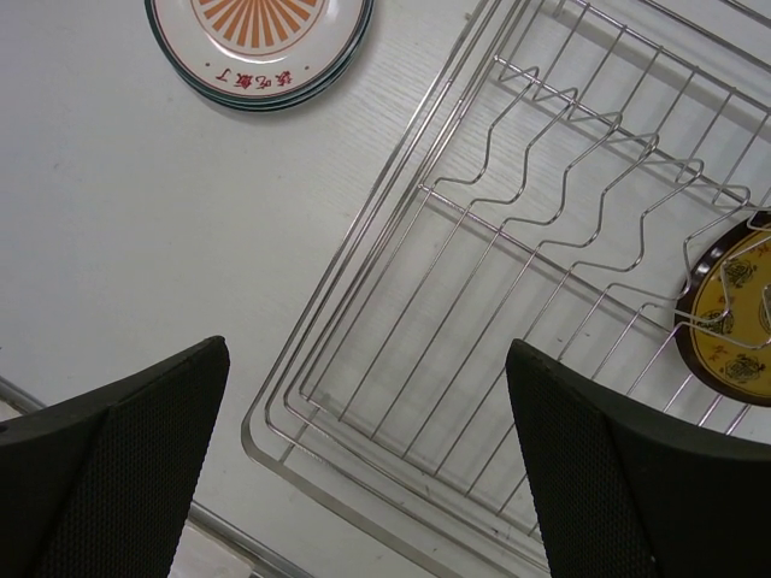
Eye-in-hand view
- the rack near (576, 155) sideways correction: 0.155 m right.
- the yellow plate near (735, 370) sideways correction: 0.236 m right.
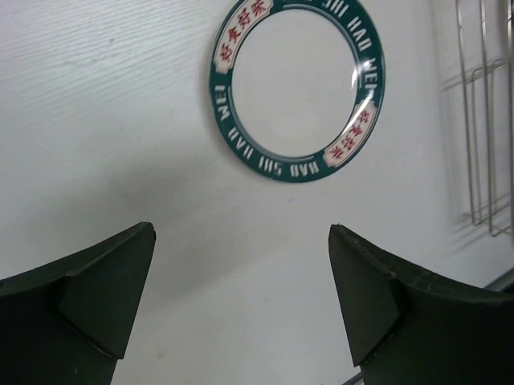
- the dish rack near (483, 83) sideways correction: 0.295 m right.
